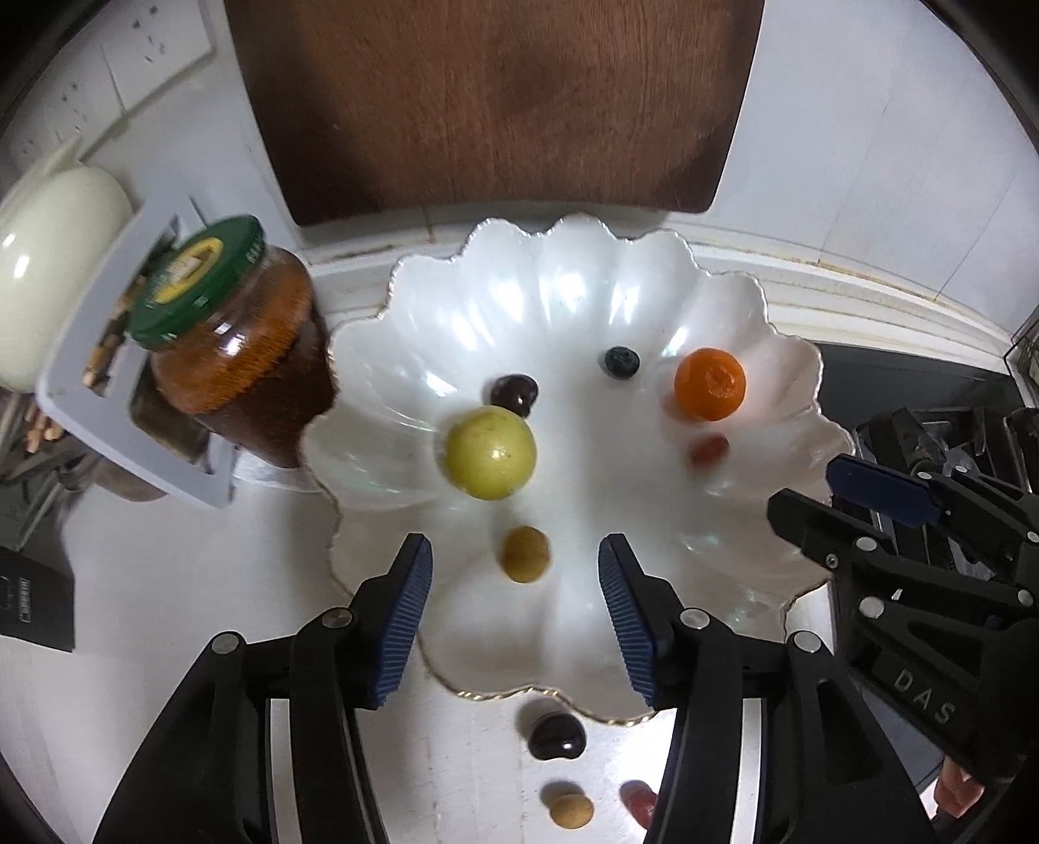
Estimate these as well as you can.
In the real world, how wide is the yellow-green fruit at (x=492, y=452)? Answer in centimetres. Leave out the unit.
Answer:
4
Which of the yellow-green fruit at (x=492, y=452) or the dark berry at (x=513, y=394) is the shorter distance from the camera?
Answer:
yellow-green fruit
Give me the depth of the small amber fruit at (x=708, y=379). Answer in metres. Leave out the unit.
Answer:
0.21
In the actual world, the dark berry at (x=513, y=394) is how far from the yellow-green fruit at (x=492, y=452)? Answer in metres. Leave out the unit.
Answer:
0.05
